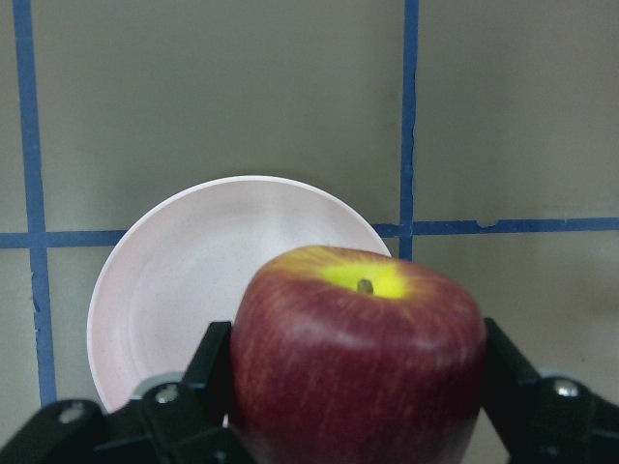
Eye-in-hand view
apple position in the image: (358, 358)
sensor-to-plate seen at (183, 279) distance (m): 0.291
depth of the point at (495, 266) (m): 0.331
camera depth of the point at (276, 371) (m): 0.108
